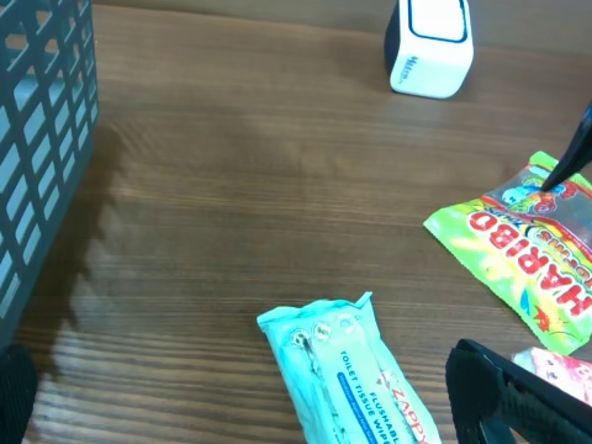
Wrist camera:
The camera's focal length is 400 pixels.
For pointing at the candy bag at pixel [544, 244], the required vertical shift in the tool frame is down.
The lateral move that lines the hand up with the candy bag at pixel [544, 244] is 10.0 in right.
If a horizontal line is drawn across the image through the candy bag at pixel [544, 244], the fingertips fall below it.
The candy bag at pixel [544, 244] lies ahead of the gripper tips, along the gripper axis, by 8.7 in.
